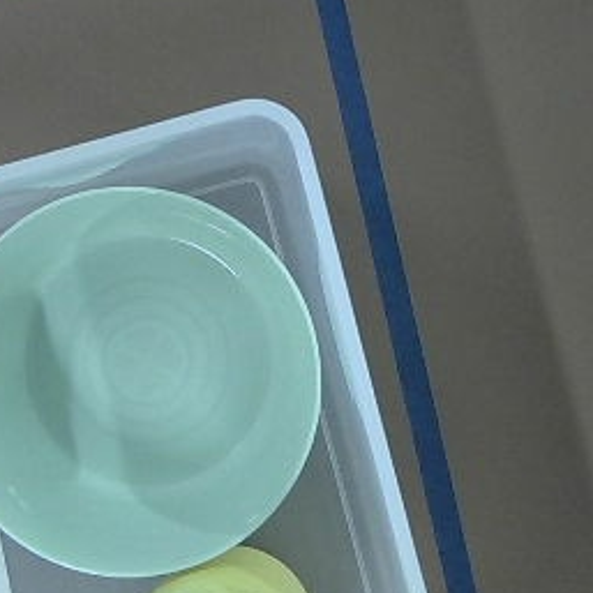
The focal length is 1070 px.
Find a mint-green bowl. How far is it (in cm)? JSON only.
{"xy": [128, 361], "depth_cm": 37.2}
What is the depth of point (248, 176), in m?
0.376
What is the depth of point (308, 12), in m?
0.379
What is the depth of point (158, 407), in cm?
37.2
